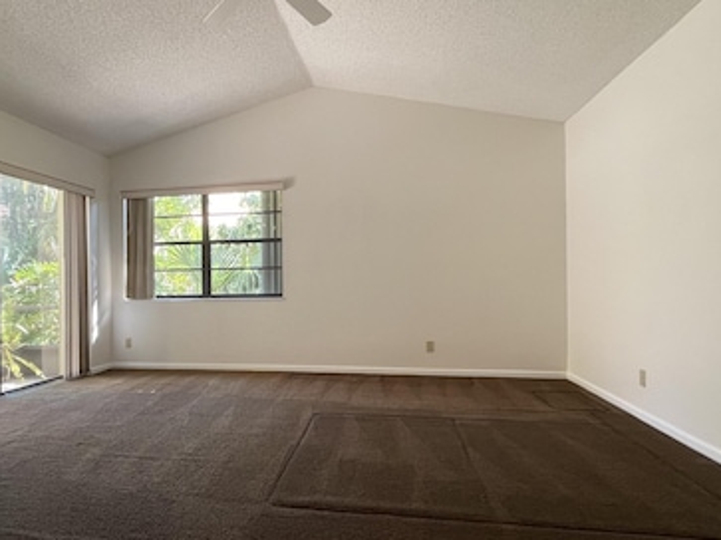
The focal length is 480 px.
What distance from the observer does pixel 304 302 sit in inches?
196

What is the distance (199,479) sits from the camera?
2.12 metres

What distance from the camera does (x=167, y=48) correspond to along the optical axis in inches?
134

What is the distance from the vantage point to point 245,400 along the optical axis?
12.1 ft

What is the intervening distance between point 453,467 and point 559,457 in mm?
612

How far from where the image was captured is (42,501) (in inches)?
70.9

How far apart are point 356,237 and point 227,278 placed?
148cm

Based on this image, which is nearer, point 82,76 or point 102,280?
point 82,76

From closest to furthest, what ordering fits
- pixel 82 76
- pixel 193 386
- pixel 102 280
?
pixel 82 76 < pixel 193 386 < pixel 102 280

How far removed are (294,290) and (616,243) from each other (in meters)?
2.79

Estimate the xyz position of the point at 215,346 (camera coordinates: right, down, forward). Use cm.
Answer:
(-164, 85, 497)

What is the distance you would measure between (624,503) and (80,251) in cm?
477

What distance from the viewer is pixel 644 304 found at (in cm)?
351

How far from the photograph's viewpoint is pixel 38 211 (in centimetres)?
414

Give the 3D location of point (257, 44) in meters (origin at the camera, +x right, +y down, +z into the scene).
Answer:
(-0.88, -1.80, 3.79)

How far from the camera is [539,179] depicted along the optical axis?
498cm

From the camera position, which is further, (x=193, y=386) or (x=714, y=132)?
(x=193, y=386)

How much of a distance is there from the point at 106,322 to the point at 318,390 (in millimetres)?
2657

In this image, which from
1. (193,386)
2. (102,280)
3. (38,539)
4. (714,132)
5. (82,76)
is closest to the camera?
(38,539)

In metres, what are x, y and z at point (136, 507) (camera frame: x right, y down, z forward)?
(-0.95, 0.99, 1.81)

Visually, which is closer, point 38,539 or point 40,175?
point 38,539

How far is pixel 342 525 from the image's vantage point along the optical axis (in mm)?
1805

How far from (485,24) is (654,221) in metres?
1.65
